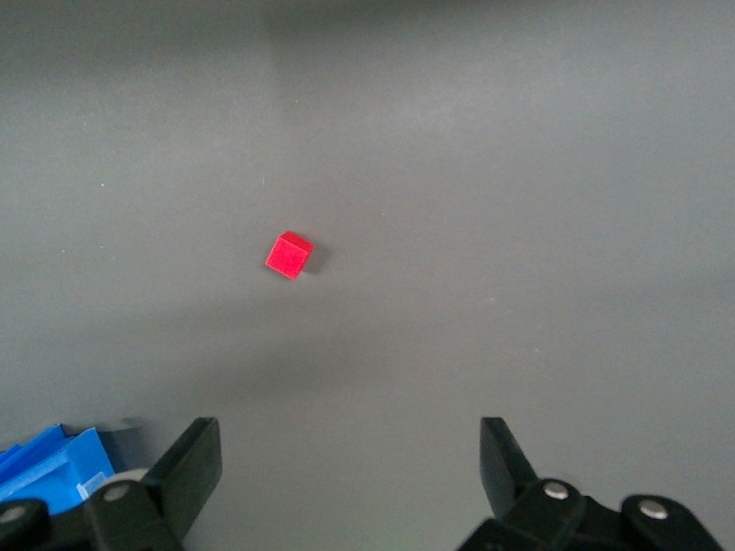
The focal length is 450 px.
Can I get the width of the red cube? Answer in a sentence.
Answer:
It's about 36mm across.
What's the depth of the red cube in this frame? Answer in a sentence.
Answer:
That's 465mm.
